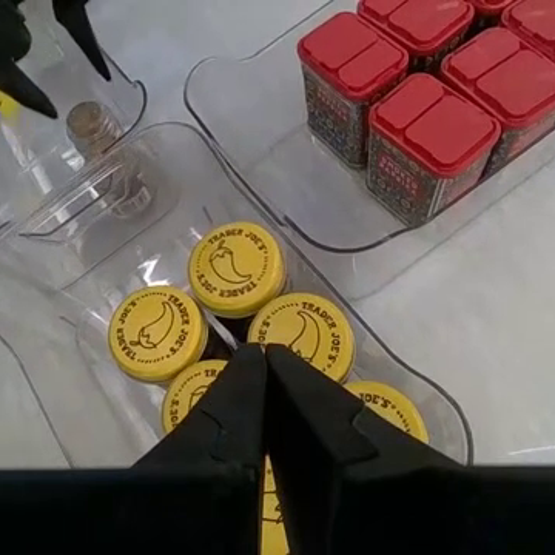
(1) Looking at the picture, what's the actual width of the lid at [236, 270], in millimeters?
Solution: 50 mm
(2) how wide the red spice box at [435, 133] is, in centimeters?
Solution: 7.4 cm
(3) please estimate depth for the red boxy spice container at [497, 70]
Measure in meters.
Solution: 0.290 m
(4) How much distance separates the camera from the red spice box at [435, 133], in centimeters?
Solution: 28.5 cm
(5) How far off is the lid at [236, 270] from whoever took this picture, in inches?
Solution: 10.1 in
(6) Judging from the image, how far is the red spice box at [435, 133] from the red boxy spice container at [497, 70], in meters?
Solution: 0.055 m
